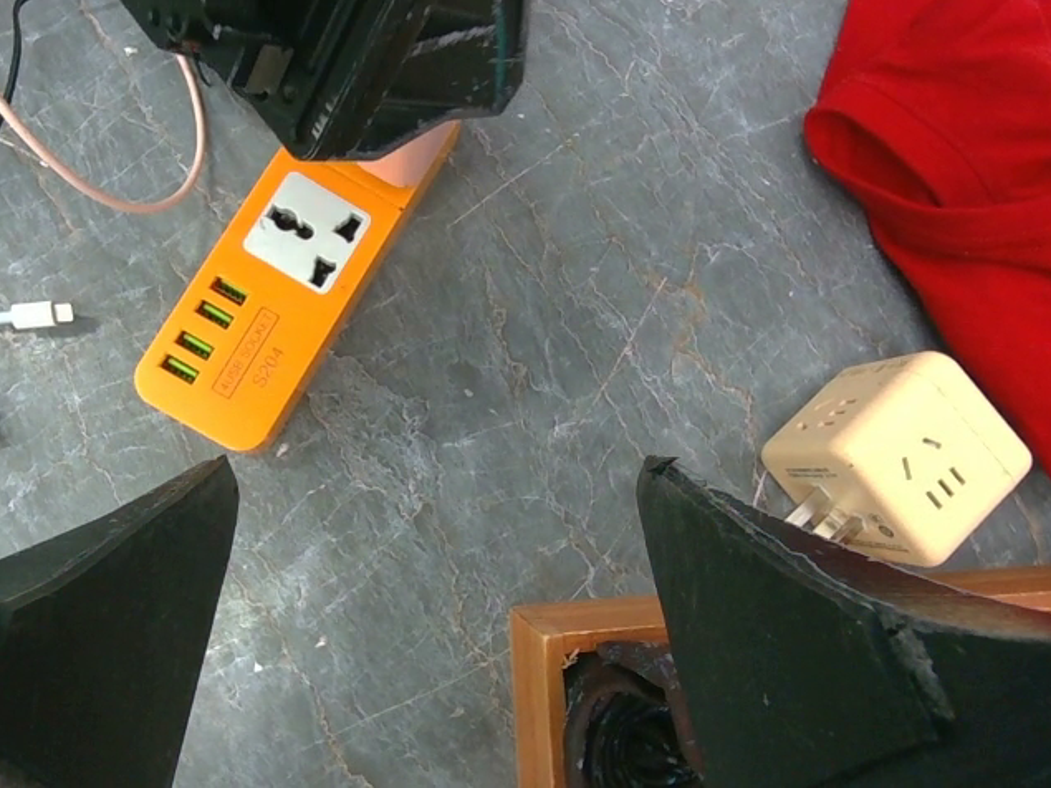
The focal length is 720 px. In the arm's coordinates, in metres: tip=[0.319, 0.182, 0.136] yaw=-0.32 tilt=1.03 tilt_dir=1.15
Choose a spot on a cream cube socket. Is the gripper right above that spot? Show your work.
Cream cube socket: at (896, 457)
Going straight down, the gripper lands at: (385, 480)
Offset right in the image ≈ 0.168 m
Offset up in the image ≈ 0.007 m
Image right, in the arm's axes = (cos(yaw), sin(yaw)) = (cos(-0.32), sin(-0.32)) = (0.949, -0.315)
Image up, in the arm's axes = (-sin(yaw), cos(yaw)) = (0.315, 0.949)
Move = offset right × image right + offset up × image up = 0.168 × (0.949, -0.315) + 0.007 × (0.315, 0.949) = (0.162, -0.046) m
Goal = tip + move = (0.319, 0.182) + (0.162, -0.046) = (0.481, 0.136) m
Length of the move = √(0.162² + (-0.046)²) = 0.168 m
Lined up (within 0.02 m)? 0.168 ≥ 0.02, so no
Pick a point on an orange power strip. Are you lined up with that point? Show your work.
Orange power strip: at (242, 383)
Going straight down, the gripper lands at: (385, 480)
Offset right in the image ≈ -0.051 m
Offset up in the image ≈ 0.033 m
Image right, in the arm's axes = (cos(yaw), sin(yaw)) = (cos(-0.32), sin(-0.32)) = (0.949, -0.315)
Image up, in the arm's axes = (-sin(yaw), cos(yaw)) = (0.315, 0.949)
Move = offset right × image right + offset up × image up = -0.051 × (0.949, -0.315) + 0.033 × (0.315, 0.949) = (-0.038, 0.047) m
Goal = tip + move = (0.319, 0.182) + (-0.038, 0.047) = (0.281, 0.229) m
Length of the move = √((-0.038)² + 0.047²) = 0.060 m
Lined up (within 0.02 m)? 0.060 ≥ 0.02, so no
